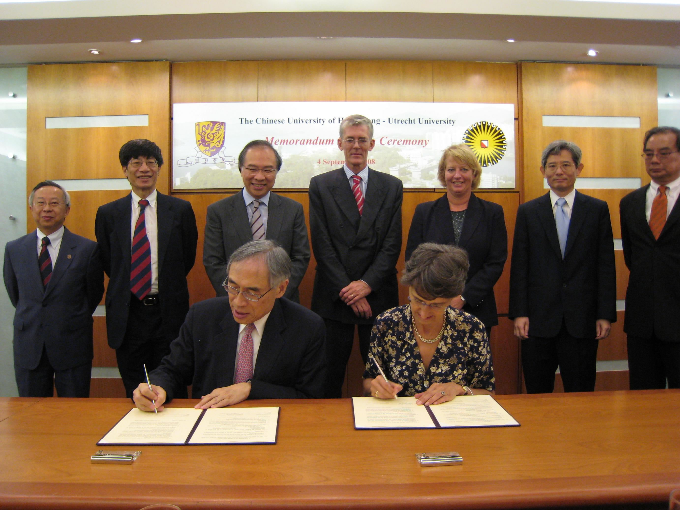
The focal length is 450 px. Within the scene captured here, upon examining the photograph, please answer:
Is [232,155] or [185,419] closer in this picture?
[185,419]

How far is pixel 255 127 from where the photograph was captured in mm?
3988

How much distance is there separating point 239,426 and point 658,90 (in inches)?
191

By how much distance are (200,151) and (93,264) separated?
4.89 feet

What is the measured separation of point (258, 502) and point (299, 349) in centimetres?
82

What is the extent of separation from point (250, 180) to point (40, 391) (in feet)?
5.98

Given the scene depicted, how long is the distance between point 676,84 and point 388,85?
2759 millimetres

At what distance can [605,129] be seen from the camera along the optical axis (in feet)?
13.5

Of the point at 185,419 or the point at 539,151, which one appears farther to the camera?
the point at 539,151

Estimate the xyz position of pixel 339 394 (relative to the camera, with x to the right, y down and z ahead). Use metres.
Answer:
(-0.01, 0.93, 3.01)

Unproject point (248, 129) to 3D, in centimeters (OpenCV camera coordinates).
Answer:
(-81, -111, 398)

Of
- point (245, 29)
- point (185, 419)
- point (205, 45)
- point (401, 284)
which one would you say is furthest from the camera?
point (205, 45)

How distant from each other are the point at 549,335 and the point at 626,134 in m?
2.54

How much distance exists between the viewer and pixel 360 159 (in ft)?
9.71

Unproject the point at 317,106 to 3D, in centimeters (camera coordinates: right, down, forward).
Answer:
(-20, -131, 399)

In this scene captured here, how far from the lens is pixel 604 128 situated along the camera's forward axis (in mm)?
4121

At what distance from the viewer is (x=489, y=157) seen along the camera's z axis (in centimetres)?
403

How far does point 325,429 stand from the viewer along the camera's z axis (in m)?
1.44

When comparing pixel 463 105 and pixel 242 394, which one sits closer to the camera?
pixel 242 394

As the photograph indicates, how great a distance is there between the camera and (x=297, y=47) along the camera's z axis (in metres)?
3.77

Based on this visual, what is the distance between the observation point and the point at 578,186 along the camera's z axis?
13.6 feet

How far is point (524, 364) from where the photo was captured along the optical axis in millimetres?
2811

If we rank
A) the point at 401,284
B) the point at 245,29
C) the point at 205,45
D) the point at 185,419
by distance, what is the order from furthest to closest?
the point at 205,45, the point at 245,29, the point at 401,284, the point at 185,419
